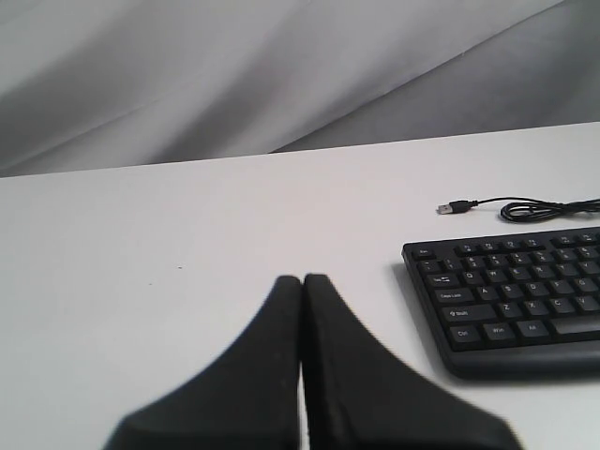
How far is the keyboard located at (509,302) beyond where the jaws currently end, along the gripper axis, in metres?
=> 0.210
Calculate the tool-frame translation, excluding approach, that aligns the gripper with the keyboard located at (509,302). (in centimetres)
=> 16.2 right, 12.6 down
